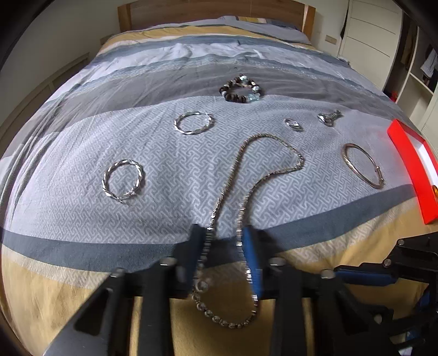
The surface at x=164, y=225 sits 107mm from the camera.
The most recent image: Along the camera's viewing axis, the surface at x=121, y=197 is 115mm out.
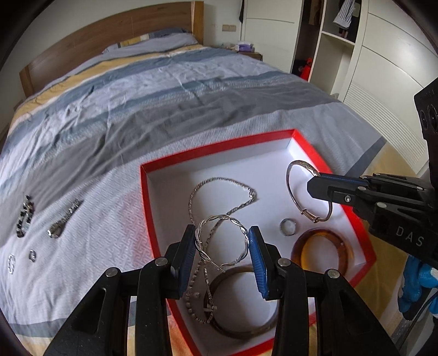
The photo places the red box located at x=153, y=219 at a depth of 152mm.
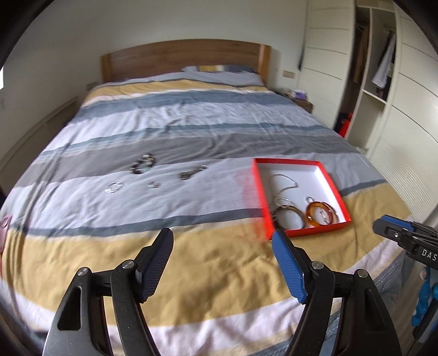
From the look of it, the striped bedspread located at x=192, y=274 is 237mm from the camera.
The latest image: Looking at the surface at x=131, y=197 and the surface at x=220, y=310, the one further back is the surface at x=131, y=197.
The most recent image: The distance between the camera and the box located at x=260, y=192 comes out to 361mm.
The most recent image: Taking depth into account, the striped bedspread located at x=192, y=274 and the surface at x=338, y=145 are 764mm apart.
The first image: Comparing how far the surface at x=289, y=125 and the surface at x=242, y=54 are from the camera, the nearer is the surface at x=289, y=125.
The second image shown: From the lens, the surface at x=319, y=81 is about 1125mm away.
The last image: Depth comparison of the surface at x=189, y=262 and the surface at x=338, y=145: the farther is the surface at x=338, y=145.
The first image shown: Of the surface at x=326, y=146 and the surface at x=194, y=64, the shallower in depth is the surface at x=326, y=146.
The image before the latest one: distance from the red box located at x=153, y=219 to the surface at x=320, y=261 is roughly 183mm
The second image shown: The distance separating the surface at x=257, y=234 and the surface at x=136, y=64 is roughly 1019mm.
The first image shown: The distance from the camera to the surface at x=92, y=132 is 162mm.
